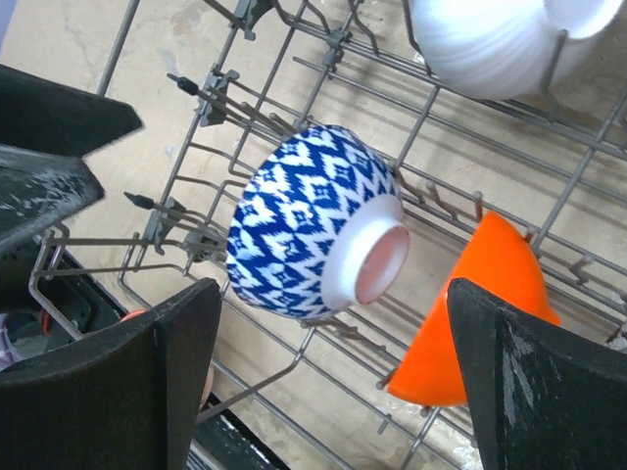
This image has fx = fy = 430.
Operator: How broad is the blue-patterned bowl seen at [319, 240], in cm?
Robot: 10.2
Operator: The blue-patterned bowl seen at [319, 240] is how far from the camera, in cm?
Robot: 20.2
